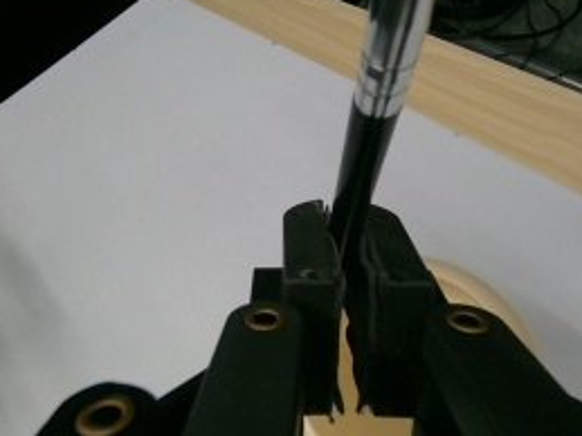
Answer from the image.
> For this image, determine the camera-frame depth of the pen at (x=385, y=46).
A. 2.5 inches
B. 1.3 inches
A.
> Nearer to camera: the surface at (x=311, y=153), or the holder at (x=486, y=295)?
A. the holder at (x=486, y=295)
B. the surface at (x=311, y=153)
A.
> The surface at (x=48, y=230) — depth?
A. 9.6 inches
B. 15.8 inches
B.
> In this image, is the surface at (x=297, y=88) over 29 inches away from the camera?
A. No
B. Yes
A.
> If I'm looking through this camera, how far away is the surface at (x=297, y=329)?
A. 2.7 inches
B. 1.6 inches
A.
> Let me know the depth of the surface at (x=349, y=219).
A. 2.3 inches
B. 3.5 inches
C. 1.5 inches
B.
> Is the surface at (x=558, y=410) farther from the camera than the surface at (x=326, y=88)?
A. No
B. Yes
A.
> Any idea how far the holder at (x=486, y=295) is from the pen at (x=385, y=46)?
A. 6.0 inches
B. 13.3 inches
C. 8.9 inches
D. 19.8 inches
A.
